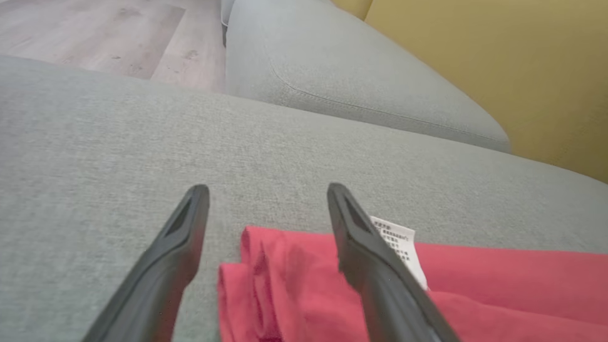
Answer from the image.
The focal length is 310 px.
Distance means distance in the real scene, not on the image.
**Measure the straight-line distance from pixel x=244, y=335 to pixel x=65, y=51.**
The distance is about 128.9 centimeters.

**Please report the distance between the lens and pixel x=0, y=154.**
I'd estimate 14.0 centimeters.

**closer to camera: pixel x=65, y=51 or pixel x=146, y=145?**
It's pixel x=146, y=145.

